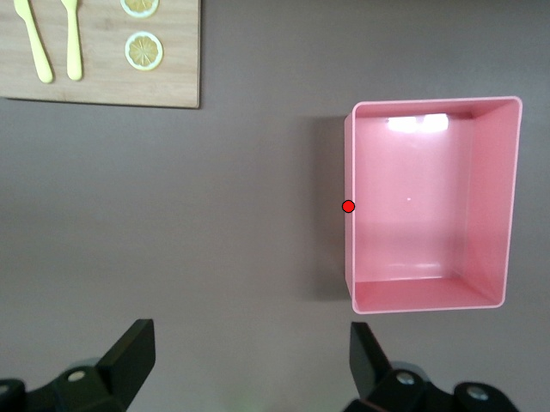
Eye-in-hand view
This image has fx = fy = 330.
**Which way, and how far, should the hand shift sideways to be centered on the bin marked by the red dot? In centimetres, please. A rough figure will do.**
Right by 13 centimeters.

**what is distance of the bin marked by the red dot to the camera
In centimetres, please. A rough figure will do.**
About 54 centimeters.

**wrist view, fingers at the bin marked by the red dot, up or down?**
Up.

